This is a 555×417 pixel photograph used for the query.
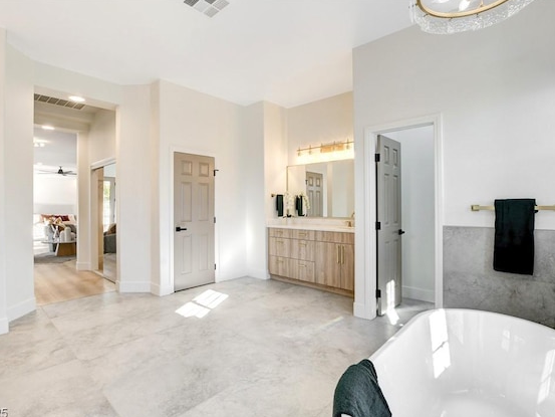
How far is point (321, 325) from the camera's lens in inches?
126

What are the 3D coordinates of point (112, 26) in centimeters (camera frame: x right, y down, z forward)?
(-170, -188, 299)

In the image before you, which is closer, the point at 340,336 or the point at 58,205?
the point at 340,336

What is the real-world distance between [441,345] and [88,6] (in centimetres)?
412

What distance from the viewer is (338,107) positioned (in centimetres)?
493

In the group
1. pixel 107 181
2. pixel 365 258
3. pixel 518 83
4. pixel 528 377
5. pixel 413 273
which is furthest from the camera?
pixel 107 181

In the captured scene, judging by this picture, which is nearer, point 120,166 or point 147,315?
point 147,315

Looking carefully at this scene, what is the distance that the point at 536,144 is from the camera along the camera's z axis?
7.85 feet

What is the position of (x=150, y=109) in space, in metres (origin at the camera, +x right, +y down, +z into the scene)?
(-1.96, -1.53, 4.45)

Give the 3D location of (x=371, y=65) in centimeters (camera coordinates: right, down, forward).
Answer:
(107, -162, 334)

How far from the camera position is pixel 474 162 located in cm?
269

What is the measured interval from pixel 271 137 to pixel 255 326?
3.36m

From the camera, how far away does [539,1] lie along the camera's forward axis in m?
2.40

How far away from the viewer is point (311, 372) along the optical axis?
227 centimetres

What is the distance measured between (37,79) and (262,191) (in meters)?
3.46

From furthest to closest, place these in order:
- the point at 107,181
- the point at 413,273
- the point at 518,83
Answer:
the point at 107,181, the point at 413,273, the point at 518,83

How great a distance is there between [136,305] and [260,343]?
6.52 ft

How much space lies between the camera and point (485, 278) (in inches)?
103

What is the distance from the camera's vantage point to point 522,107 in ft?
8.08

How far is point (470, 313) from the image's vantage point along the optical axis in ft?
7.06

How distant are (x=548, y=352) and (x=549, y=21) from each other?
8.12 ft

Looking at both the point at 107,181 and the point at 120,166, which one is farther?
the point at 107,181

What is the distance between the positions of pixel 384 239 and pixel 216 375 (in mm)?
2354
